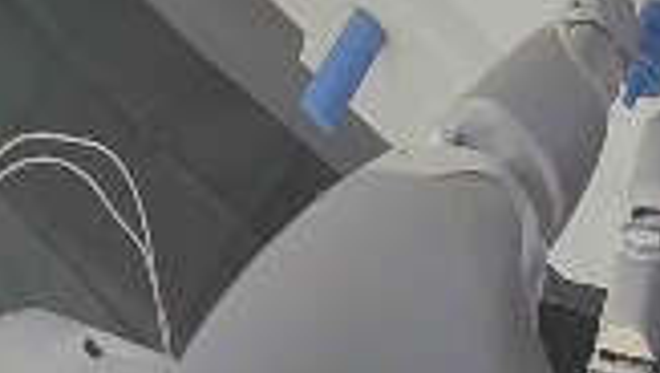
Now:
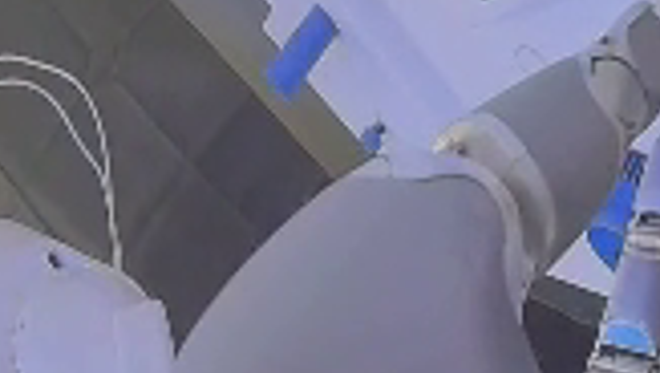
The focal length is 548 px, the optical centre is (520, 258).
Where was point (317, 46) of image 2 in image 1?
[362, 61]
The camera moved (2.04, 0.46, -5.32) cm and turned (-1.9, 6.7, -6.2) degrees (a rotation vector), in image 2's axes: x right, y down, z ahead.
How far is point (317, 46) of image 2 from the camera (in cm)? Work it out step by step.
In image 1: (362, 61)
Lens distortion: too large to triangulate
Estimated depth ≈ 24.3 cm
